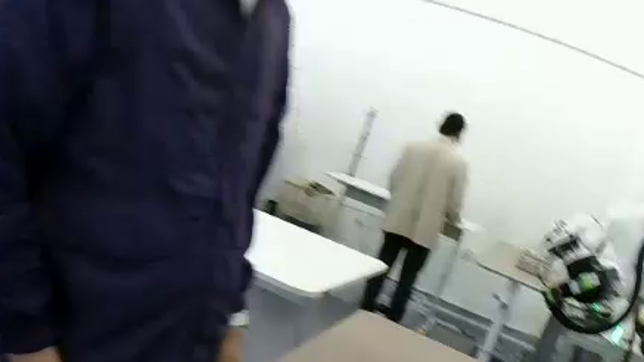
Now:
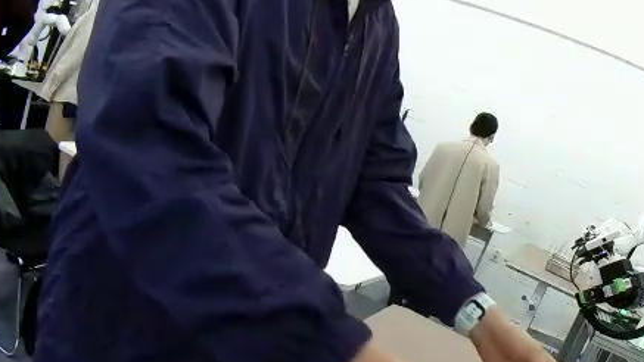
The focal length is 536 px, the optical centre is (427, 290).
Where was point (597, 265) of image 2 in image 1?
[564, 262]
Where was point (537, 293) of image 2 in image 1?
[508, 291]
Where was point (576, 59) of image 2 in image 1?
[543, 55]
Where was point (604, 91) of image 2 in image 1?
[572, 87]
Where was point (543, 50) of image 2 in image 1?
[509, 47]
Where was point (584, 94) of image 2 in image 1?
[551, 91]
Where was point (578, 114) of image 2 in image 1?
[546, 110]
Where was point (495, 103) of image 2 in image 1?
[463, 102]
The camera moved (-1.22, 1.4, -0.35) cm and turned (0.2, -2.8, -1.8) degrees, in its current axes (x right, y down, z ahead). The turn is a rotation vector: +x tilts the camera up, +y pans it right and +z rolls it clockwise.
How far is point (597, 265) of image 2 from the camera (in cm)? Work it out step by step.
Match in image 1: (564, 262)
Lens distortion: small
Without the rotation = (564, 262) rotated by (-0.2, 2.8, 1.8) degrees = (593, 268)
Parallax in x = 593 - 597 = -4 px, too small to triangulate
Depth: about 100.0 cm
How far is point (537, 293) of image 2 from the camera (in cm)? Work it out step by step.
Match in image 1: (508, 291)
Lens distortion: small
Without the rotation = (508, 291) rotated by (-0.2, 2.8, 1.8) degrees = (535, 296)
Parallax in y = 296 - 293 = 3 px, too small to triangulate
Depth: about 267.5 cm
